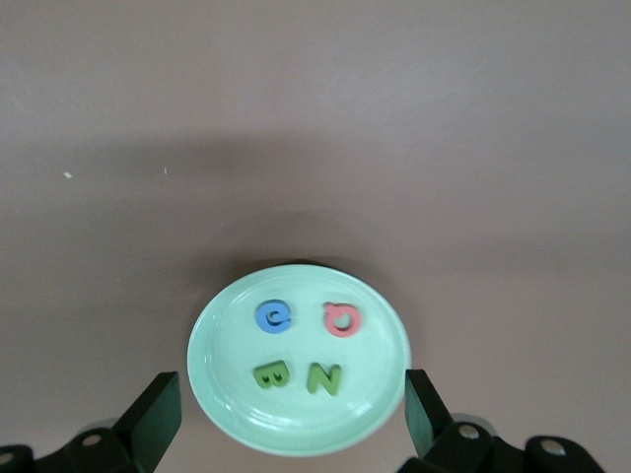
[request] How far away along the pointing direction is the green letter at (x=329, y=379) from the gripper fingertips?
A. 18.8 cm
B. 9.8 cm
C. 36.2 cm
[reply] A.
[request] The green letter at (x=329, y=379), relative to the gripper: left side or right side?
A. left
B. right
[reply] B.
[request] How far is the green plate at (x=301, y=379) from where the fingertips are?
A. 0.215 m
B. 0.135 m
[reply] A.
